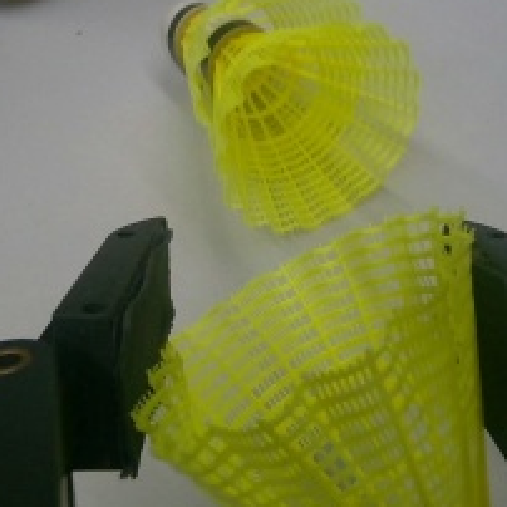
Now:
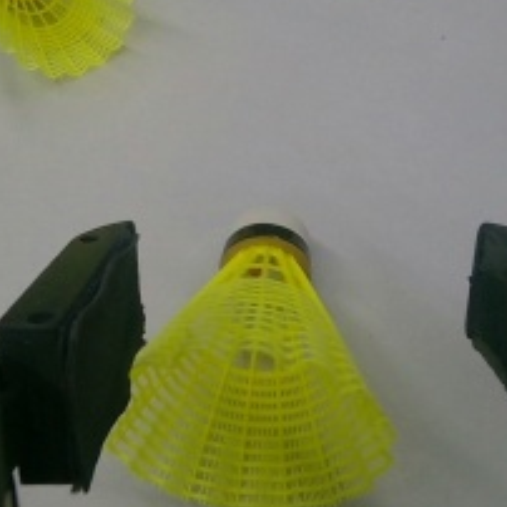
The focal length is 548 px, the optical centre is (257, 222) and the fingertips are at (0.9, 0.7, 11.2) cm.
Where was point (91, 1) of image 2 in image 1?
[339, 112]
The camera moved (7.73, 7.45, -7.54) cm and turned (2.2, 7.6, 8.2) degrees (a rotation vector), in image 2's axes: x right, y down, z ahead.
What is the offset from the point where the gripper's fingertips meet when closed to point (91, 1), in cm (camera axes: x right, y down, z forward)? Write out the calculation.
In image 1: (339, 112)
Lens distortion: small
Without the rotation = (339, 112) rotated by (-2.2, -7.6, -8.2) degrees = (251, 129)
Disparity in x = 251 - 91 = 160 px
Pixels from centre = 251 - 257 = -6 px
Depth = (focal length * move right - pixels from centre * move ahead) / disparity = (548 * 7.73 - (-6) * (-7.54)) / 160 = (4236.04 - 45.24) / 160 = 4190.8 / 160 = 26.2 cm
Right of the camera = (x - centre x) * depth / focal length = (91 - 257) * 26.2 / 548 = -7.9 cm
Down from the camera = (y - centre y) * depth / focal length = (1 - 222) * 26.2 / 548 = -10.6 cm
From the fingertips = (right, down, depth) - fingertips = (-7.9, -10.6, 26.2) - (0.9, 0.7, 11.2) = (-8.8, -11.3, 15.0) cm
If I closed now, would that point be between the fingertips? no
